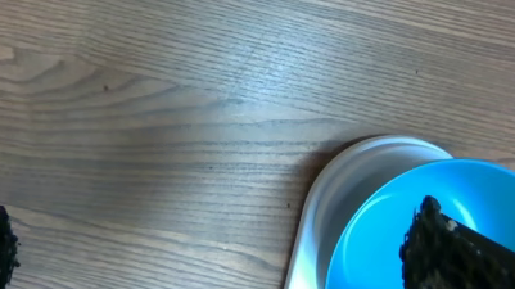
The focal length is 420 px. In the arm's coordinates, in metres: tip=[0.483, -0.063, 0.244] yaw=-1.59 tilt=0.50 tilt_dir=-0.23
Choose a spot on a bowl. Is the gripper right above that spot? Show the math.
Bowl: at (489, 198)
Where the gripper would land: (182, 133)
Gap right in the picture ≈ 0.219 m
Gap up in the picture ≈ -0.041 m
Picture right, in the arm's axes = (cos(yaw), sin(yaw)) = (cos(-1.59), sin(-1.59)) = (-0.019, -1.000)
Picture up, in the arm's axes = (-sin(yaw), cos(yaw)) = (1.000, -0.019)
Move = gap right × picture right + gap up × picture up = 0.219 × (-0.019, -1.000) + (-0.041) × (1.000, -0.019) = (-0.045, -0.218) m
Target = tip + move = (0.483, -0.063) + (-0.045, -0.218) = (0.438, -0.281) m
Distance to move = √((-0.045)² + (-0.218)²) = 0.223 m
Lined up (within 0.02 m)? 0.223 ≥ 0.02, so no
